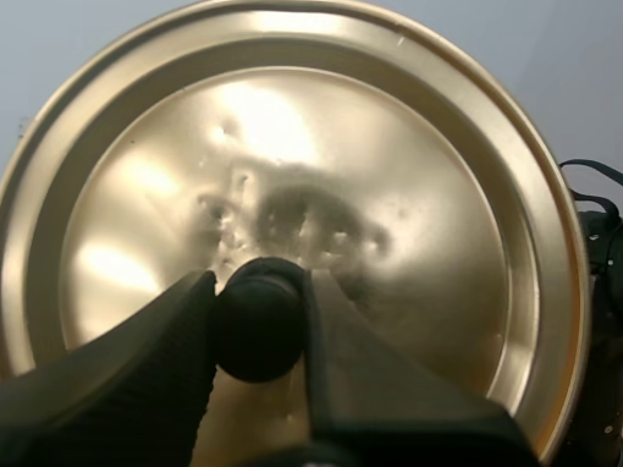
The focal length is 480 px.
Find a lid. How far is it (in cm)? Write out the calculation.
Pixel: (316, 131)
Edges: (10, 166), (581, 249)
Apparent size = sqrt((581 - 10)^2 + (249 - 166)^2) = 577 px
Real size: about 16.4 cm
Depth = focal length * real size / apparent size = 480 * 16.4 / 577 = 13.6 cm
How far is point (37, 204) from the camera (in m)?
0.14
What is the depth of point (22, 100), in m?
0.39
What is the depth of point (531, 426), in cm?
12.8
